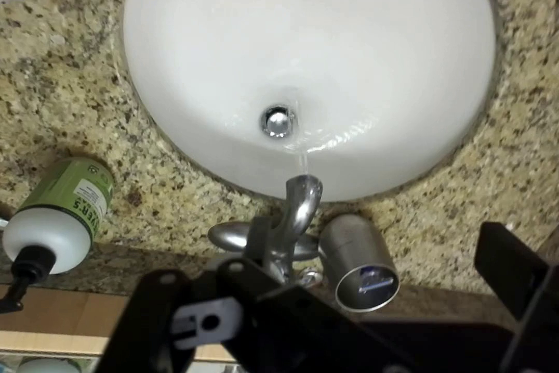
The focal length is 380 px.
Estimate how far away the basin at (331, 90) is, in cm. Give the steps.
True size ≈ 39.2 cm
Opposite edges: (141, 100), (485, 100)
Apparent size = 485 − 141 = 344 px
Distance = focal length × true size / apparent size = 380 × 39.2 / 344 = 43.3 cm
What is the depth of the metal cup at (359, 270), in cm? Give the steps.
True size ≈ 12.3 cm
Opposite edges: (338, 216), (375, 309)
Apparent size = √((375 − 338)² + (309 − 216)²) = 100 px
Distance = focal length × true size / apparent size = 380 × 12.3 / 100 = 46.7 cm
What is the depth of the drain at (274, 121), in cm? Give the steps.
True size ≈ 4.2 cm
Opposite edges: (260, 121), (296, 121)
Apparent size = 296 − 260 = 36 px
Distance = focal length × true size / apparent size = 380 × 4.2 / 36 = 44.3 cm
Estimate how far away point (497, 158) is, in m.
0.500
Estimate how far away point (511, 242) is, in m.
0.137
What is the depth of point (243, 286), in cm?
10.5
